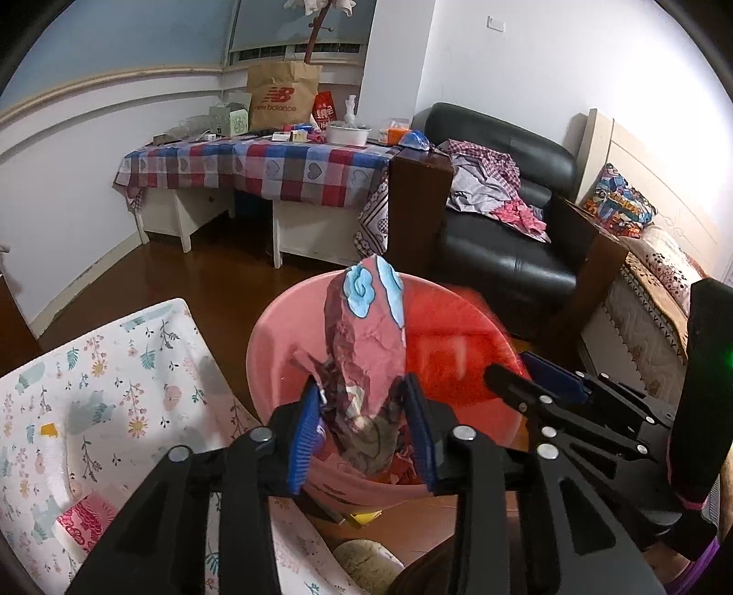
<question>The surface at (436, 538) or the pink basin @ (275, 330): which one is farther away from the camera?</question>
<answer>The surface at (436, 538).</answer>
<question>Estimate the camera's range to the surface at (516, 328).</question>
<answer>About 38.3 inches.</answer>
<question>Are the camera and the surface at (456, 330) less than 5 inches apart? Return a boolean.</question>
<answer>False</answer>
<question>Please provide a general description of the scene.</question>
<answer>The photograph shows a furnished indoor space in which a black gripper is positioned around a piece of patterned fabric above a round pink container. A table with a floral covering stands to the left, while a cluttered table with a checked cloth is visible in the background. A black armchair with clothing draped over it and part of a bed with pillows appear on the right.</answer>
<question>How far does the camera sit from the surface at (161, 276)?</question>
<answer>About 39.8 inches.</answer>
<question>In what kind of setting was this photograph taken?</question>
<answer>The photograph was taken indoors, in what appears to be a lived-in room of a home.</answer>
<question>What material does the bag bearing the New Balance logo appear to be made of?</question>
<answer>Brown paper</answer>
